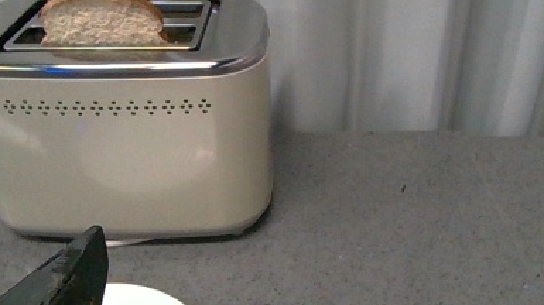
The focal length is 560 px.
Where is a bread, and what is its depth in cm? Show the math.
Position in the image: (102, 17)
Endpoints: (38, 18), (163, 18)
Apparent span = 163 - 38 = 125 px
Real span ~ 9.3 cm
Distance = focal length * real span / apparent span = 560 * 9.3 / 125 = 41.7 cm
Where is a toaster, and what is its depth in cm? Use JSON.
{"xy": [116, 143], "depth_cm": 44.1}
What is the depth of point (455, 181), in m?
0.589
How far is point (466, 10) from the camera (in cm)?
62.8
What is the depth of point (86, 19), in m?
0.423
